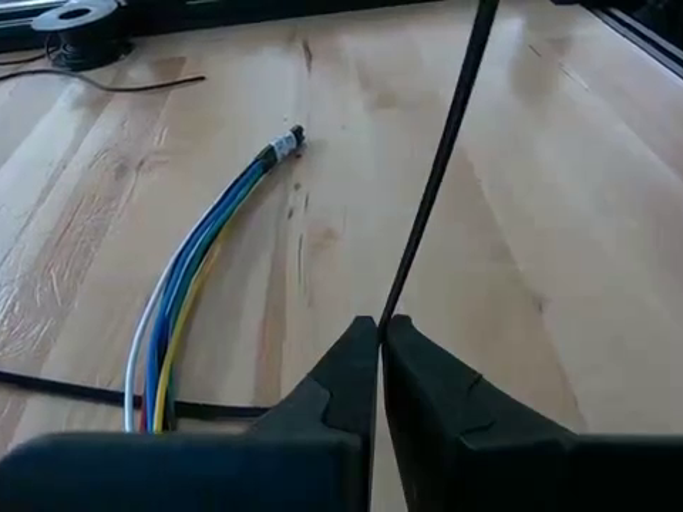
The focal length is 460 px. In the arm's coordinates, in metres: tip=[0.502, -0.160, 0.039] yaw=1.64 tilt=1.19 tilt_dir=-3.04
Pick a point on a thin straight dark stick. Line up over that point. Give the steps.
Thin straight dark stick: pixel (201, 411)
Going straight down, the gripper lands at: (377, 423)
Offset right in the picture ≈ -0.055 m
Offset up in the picture ≈ 0.007 m
Picture right, in the arm's axes = (cos(yaw), sin(yaw)) = (cos(1.64), sin(1.64)) = (-0.069, 0.998)
Picture up, in the arm's axes = (-sin(yaw), cos(yaw)) = (-0.998, -0.069)
Move = offset right × picture right + offset up × picture up = -0.055 × (-0.069, 0.998) + 0.007 × (-0.998, -0.069) = (-0.003, -0.055) m
Goal = tip + move = (0.502, -0.160) + (-0.003, -0.055) = (0.499, -0.215) m
Length of the move = √((-0.003)² + (-0.055)²) = 0.055 m
Lined up before the move (within 0.02 m)? 0.055 ≥ 0.02, so no
